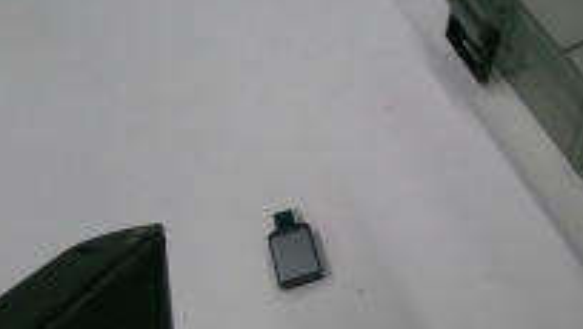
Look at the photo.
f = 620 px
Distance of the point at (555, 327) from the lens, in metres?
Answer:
Looks like 0.175 m.
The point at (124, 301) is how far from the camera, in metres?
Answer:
It's roughly 0.081 m from the lens.
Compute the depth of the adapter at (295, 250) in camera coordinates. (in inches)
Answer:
8.0 in, roughly.
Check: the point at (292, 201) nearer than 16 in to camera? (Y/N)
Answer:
Y.
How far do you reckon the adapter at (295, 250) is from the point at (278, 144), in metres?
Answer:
Approximately 0.049 m.
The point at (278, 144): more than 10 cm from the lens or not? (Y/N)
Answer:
Y.
